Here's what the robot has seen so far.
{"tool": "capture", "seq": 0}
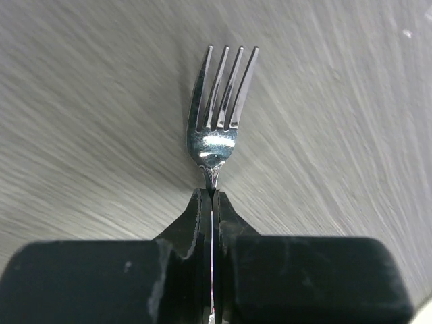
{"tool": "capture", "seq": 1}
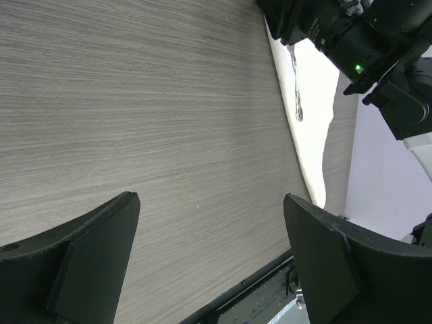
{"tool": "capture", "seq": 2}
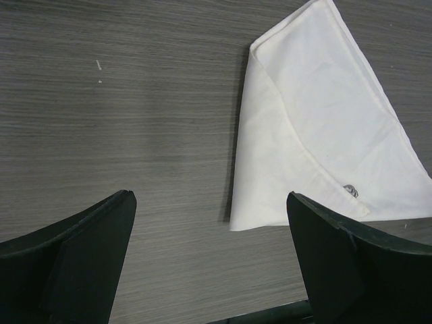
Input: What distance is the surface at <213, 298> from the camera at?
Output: around 0.362 meters
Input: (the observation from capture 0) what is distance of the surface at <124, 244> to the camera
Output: around 0.034 meters
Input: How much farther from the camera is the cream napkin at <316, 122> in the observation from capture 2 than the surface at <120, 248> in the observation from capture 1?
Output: 0.268 meters
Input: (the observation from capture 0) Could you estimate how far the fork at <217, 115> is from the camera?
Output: around 0.130 meters
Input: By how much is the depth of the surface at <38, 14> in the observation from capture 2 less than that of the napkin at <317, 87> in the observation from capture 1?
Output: 0.314 meters
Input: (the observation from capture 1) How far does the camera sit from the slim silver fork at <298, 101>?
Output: around 0.526 meters
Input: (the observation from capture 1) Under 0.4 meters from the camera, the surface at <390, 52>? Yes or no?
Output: yes
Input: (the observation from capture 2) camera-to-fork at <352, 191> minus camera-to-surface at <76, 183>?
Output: around 0.130 meters
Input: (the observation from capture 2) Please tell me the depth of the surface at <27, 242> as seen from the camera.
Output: around 0.075 meters
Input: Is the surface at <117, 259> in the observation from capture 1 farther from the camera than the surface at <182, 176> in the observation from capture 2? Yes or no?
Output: no
